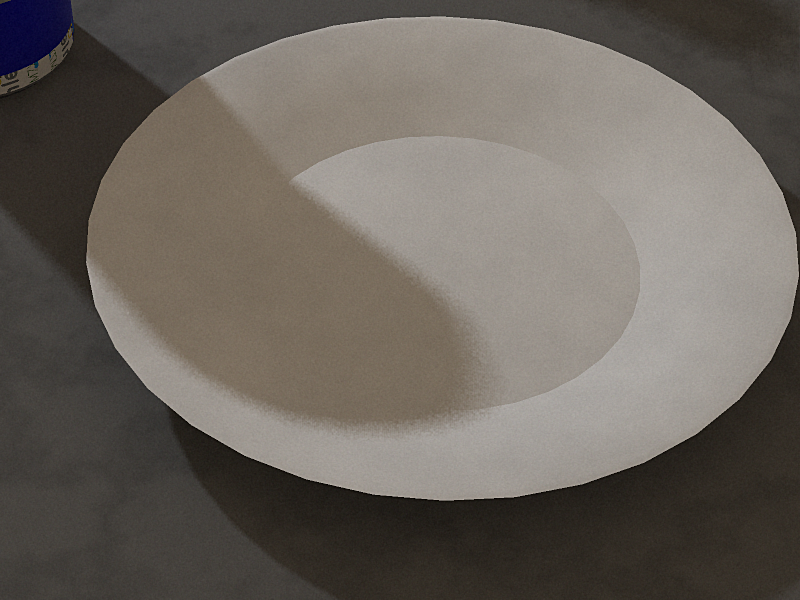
The plate at column 442, row 258 is at a depth of 0.63 m.
The direct distance between the plate at column 442, row 258 and point column 353, row 95 works out to 0.08 m.
The estimated depth of point column 353, row 95 from the camera is 0.68 m.
